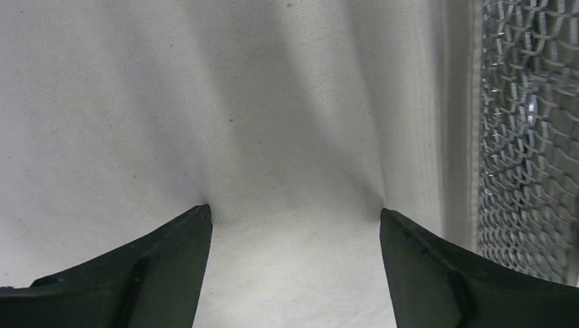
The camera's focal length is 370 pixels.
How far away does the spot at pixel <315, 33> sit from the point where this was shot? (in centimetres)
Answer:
11.8 cm
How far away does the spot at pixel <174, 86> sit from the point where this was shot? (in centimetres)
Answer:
12.4 cm
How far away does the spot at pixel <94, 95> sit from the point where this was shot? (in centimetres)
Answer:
12.4 cm
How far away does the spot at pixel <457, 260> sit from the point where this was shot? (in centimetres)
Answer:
8.7 cm
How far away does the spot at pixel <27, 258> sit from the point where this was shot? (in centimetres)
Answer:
15.7 cm
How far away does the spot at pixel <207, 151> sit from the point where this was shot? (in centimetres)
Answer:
13.7 cm
